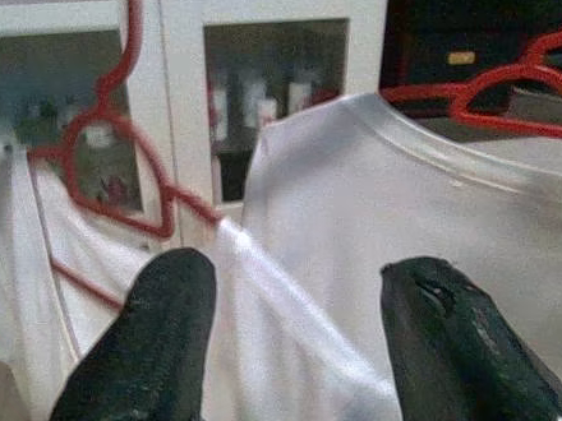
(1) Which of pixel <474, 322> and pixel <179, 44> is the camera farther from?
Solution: pixel <179, 44>
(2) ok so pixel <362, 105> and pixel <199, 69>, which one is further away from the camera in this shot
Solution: pixel <199, 69>
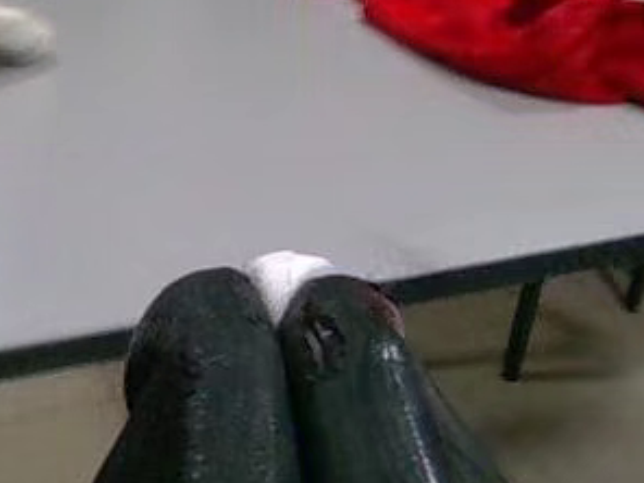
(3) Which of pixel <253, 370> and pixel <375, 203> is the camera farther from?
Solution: pixel <375, 203>
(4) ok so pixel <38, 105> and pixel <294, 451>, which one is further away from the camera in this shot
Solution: pixel <38, 105>
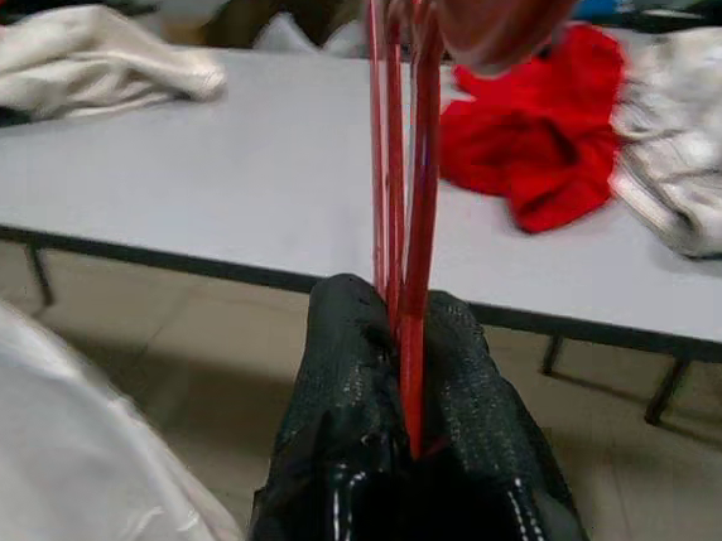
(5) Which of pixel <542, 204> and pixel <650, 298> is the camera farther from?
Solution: pixel <542, 204>
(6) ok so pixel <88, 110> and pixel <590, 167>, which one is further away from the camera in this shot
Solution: pixel <88, 110>
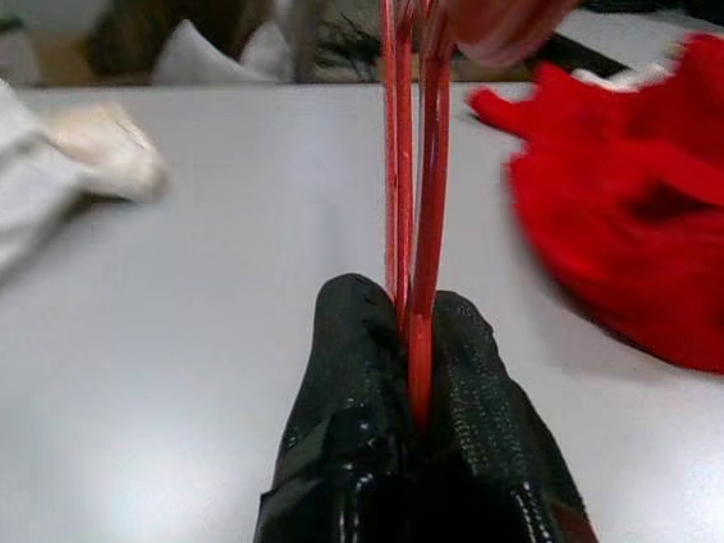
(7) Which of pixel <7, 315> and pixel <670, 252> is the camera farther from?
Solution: pixel <7, 315>
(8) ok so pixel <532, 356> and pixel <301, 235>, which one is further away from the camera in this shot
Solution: pixel <301, 235>
